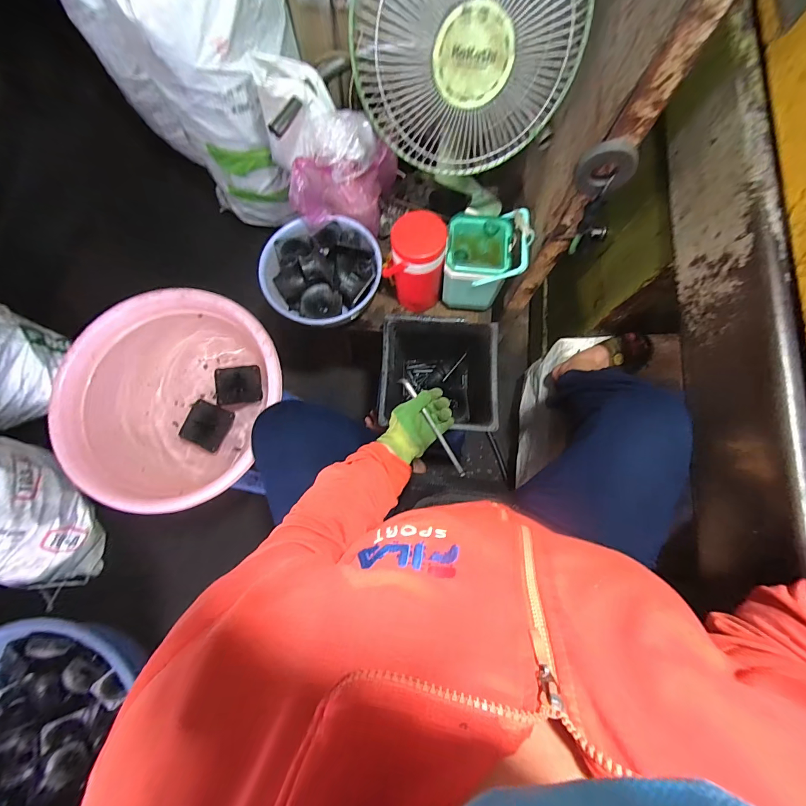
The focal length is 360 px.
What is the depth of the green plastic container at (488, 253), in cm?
75.6
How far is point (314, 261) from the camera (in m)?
0.753
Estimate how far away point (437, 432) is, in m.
0.635
